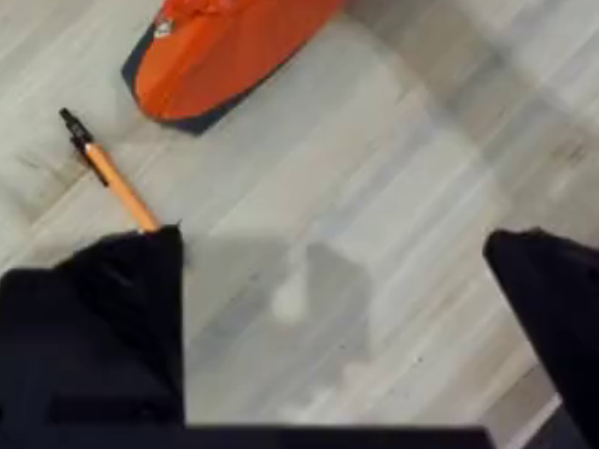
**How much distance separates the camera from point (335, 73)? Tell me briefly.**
Around 51.1 cm.

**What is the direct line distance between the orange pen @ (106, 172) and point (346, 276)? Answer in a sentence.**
That's roughly 18.8 cm.

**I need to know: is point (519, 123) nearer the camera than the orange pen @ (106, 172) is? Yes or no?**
No.

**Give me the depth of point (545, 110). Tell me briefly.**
Close to 54.6 cm.

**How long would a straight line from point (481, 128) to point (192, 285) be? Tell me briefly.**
Roughly 24.9 cm.

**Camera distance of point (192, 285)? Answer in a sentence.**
I'd estimate 47.0 cm.

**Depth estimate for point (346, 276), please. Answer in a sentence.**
Point (346, 276) sits about 49.7 cm away.

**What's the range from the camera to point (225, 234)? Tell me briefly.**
Looks like 48.0 cm.

